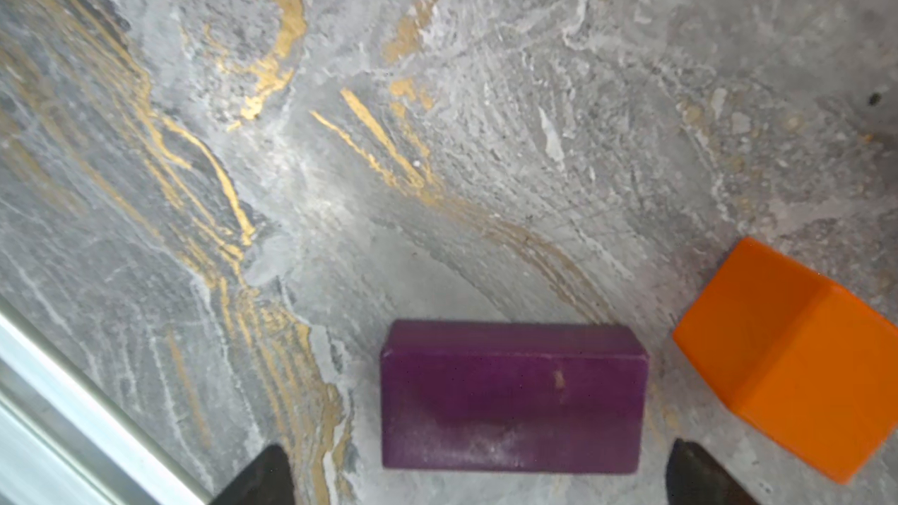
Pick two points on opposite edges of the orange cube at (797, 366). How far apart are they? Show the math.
True size ~ 2.9 cm
Edges: (753, 427), (851, 293)
Size in pixels = sqrt((851 - 753)**2 + (427 - 293)**2) = 166 px
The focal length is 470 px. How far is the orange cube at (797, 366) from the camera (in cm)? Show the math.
Depth = focal length * true size / size in pixels = 470 * 2.9 / 166 = 8.2 cm
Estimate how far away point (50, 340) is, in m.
0.12
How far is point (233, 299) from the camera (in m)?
0.11
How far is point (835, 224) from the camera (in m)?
0.11
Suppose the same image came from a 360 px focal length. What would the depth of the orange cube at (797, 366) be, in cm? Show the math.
Depth = focal length * true size / size in pixels = 360 * 2.9 / 166 = 6.3 cm
